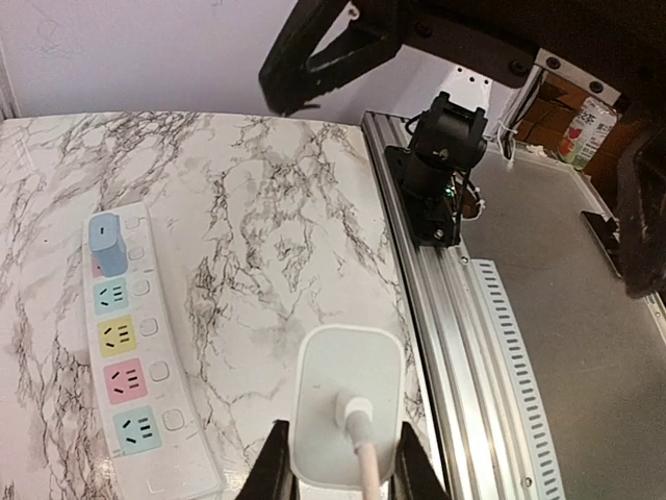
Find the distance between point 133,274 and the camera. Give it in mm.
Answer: 292 mm
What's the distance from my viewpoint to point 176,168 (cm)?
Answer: 42.9 cm
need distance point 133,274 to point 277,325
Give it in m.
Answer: 0.147 m
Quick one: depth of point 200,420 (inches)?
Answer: 10.1 in
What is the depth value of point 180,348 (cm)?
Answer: 29.2 cm
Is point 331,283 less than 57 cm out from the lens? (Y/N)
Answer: Y
